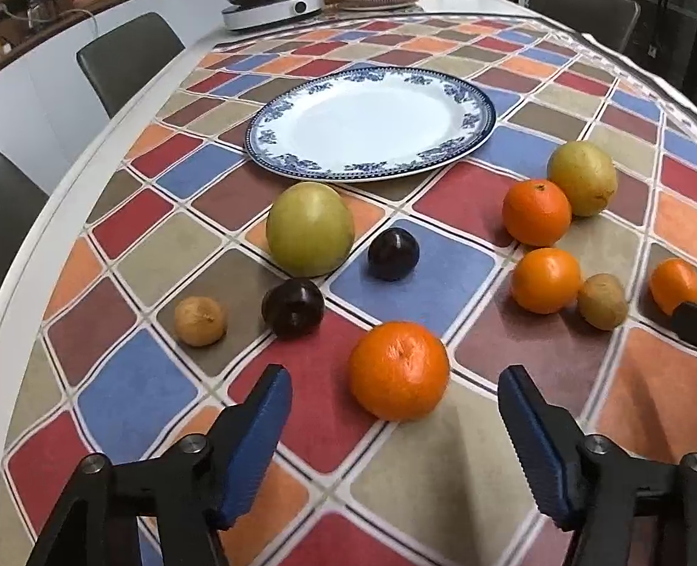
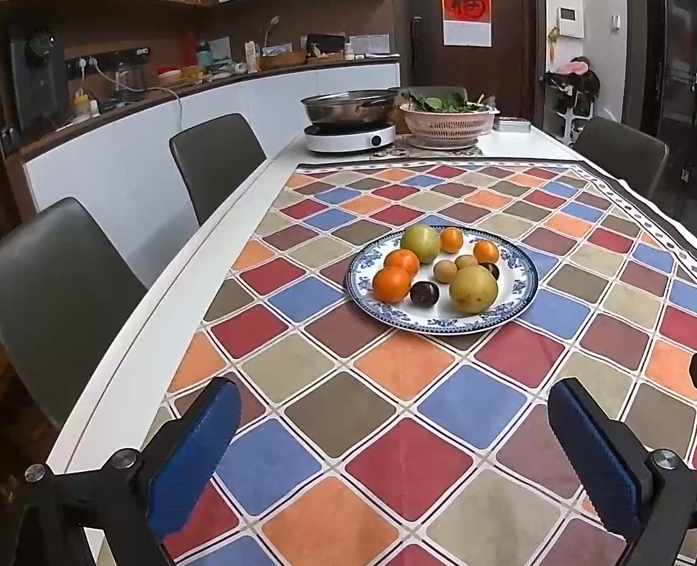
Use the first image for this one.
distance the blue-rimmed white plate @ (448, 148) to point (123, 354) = 25.5 cm.
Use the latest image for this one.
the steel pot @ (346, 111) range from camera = 85.9 cm.
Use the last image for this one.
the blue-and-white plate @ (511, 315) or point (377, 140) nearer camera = The blue-and-white plate @ (511, 315).
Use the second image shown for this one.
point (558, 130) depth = 196.5 cm.
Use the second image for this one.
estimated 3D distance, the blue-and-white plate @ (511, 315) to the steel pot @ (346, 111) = 71.4 cm.
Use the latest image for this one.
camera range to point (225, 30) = 190.3 cm.
